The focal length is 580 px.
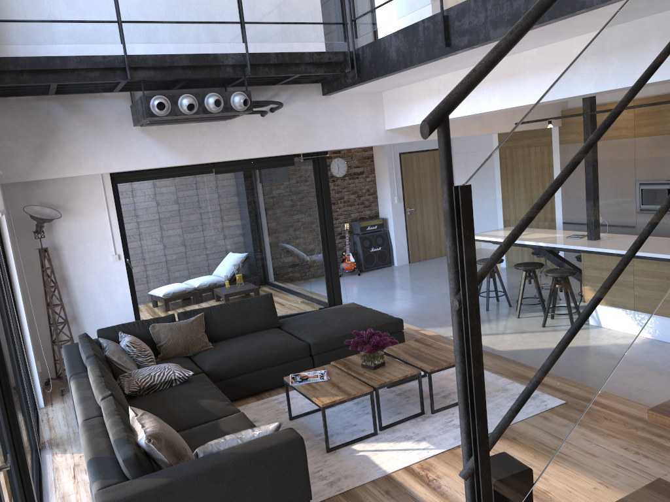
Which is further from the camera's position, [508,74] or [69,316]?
[69,316]

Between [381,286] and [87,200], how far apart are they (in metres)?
5.01

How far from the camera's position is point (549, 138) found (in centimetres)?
118

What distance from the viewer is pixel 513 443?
1.22 meters

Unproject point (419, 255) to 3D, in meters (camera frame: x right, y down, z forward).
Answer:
(1.64, -0.09, 11.31)

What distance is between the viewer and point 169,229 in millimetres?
7062

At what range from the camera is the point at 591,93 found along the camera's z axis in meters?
1.23

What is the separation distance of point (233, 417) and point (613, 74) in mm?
3159

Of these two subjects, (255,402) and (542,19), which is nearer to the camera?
(542,19)

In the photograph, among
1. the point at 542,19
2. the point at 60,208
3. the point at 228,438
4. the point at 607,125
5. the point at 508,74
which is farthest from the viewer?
the point at 60,208

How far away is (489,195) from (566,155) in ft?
0.73

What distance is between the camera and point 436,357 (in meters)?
4.46

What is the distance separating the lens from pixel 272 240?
288 inches

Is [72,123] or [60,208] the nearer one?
[72,123]

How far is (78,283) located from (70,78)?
7.06 ft

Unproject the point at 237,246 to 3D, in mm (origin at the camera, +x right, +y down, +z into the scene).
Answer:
(-1214, -165, 7249)

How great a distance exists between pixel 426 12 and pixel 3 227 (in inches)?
192

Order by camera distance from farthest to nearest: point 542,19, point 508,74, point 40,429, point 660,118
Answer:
point 508,74 > point 40,429 > point 542,19 > point 660,118

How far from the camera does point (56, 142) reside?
5.41m

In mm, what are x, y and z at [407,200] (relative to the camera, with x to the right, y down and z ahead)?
(1377, -1136, 11052)

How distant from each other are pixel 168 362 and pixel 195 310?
26.1 inches

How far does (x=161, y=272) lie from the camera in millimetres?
7118

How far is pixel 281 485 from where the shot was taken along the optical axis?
9.51 ft
